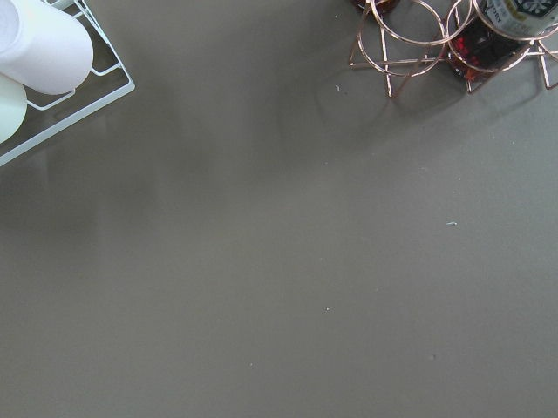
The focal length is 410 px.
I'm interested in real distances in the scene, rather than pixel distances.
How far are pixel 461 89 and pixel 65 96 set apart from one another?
17.16 inches

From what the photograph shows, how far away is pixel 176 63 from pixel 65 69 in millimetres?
135

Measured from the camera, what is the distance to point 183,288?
0.420 metres

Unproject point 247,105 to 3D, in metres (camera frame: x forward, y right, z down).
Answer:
(0.447, -0.035, -0.116)

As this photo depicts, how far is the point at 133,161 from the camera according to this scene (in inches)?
17.21

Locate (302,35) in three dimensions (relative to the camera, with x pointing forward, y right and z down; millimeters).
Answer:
(459, 27, -200)

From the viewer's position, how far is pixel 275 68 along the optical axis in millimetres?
453

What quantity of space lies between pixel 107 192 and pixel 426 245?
343mm

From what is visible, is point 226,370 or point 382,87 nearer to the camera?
point 226,370

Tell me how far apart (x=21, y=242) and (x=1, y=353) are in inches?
4.49

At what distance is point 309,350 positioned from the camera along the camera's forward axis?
0.413 metres

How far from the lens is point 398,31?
46.1cm

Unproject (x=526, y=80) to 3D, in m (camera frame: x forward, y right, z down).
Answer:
(0.455, 0.278, -0.148)

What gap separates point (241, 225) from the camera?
1.408ft

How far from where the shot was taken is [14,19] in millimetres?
287

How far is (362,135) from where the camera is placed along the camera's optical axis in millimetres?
444

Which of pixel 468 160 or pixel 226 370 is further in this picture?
pixel 468 160

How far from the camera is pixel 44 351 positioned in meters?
0.410

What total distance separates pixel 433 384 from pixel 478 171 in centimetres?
22.9

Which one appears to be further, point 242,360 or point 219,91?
point 219,91

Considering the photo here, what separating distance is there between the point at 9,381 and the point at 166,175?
0.261 m
